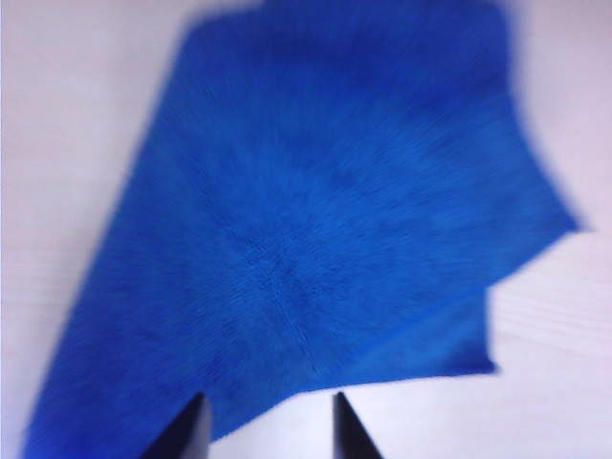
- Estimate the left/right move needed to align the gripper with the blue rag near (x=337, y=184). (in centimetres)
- right by 1.9 centimetres
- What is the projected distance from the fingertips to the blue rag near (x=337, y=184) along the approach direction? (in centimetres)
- 13.0 centimetres
